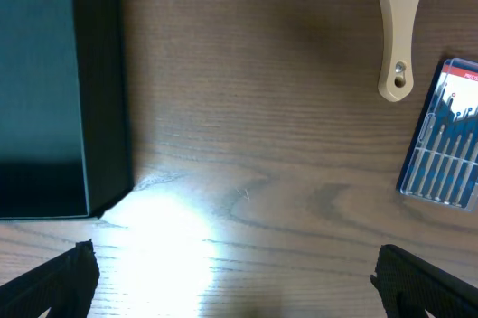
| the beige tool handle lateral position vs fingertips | right: 14.0 cm |
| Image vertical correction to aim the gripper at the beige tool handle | up |
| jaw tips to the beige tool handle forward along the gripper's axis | 20.3 cm |
